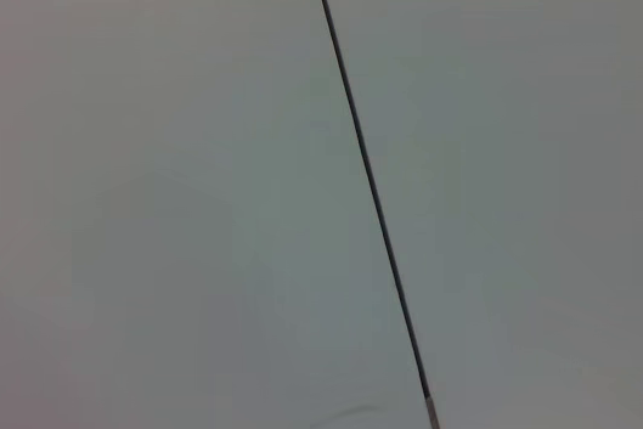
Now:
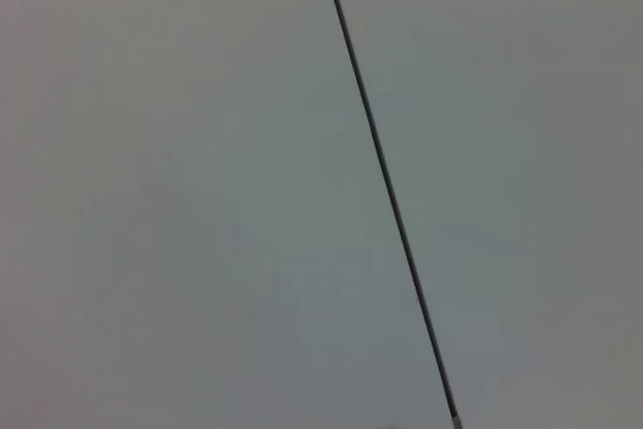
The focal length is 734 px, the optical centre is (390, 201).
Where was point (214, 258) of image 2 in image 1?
[201, 242]
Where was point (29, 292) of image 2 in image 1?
[23, 272]
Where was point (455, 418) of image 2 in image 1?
[428, 398]
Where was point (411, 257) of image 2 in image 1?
[390, 244]
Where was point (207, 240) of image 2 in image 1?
[194, 225]
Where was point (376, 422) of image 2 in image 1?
[353, 401]
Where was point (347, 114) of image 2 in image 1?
[330, 107]
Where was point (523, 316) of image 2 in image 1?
[495, 303]
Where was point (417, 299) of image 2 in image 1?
[395, 285]
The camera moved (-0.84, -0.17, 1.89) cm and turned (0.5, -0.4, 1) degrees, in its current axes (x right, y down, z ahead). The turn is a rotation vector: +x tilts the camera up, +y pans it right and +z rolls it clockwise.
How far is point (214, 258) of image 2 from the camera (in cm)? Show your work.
In image 1: (201, 242)
Lens distortion: small
Corrected for the turn = (201, 242) rotated by (-0.5, 0.4, -1) degrees = (207, 252)
Disparity in x = 207 - 214 = -7 px, too small to triangulate
Depth ≈ 39.9 cm
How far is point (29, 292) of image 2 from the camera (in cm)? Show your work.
In image 1: (23, 272)
Lens distortion: small
Corrected for the turn = (23, 272) rotated by (-0.5, 0.4, -1) degrees = (30, 285)
Disparity in y = 285 - 292 = -7 px, too small to triangulate
Depth ≈ 38.7 cm
